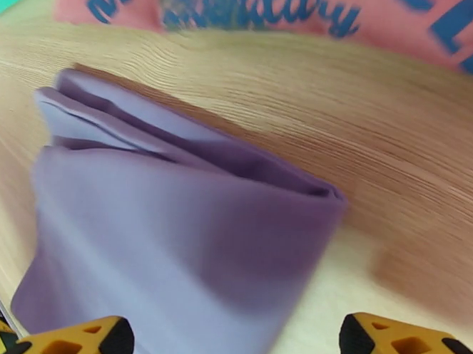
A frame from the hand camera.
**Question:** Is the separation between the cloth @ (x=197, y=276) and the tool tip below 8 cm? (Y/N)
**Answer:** Y

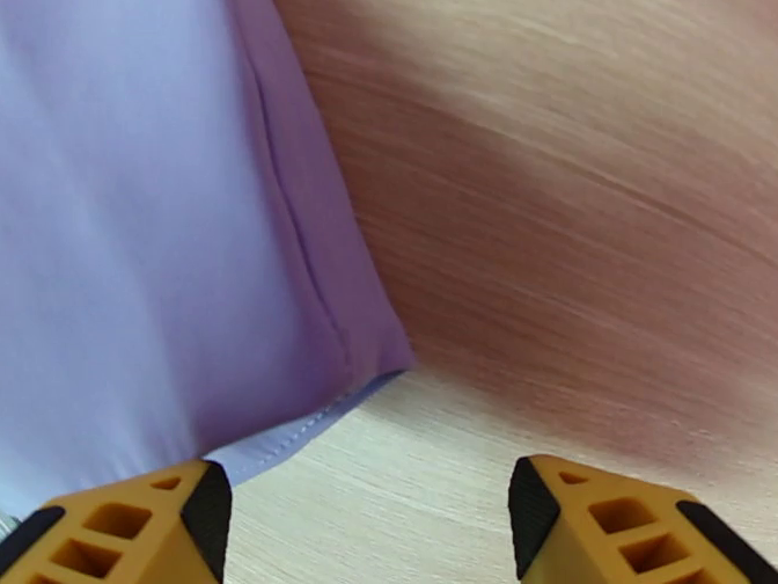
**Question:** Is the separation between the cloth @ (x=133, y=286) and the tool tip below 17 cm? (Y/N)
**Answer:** Y

